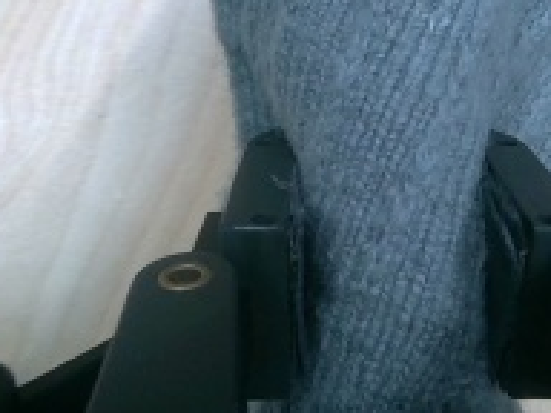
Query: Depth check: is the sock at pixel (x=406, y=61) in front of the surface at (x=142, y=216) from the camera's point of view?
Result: Yep
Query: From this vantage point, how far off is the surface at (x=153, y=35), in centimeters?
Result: 22.0 cm
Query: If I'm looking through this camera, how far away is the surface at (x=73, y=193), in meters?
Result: 0.211 m
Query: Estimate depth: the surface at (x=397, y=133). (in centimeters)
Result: 8.9 cm
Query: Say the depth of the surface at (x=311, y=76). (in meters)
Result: 0.093 m
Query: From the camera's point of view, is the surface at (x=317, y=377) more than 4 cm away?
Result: Yep
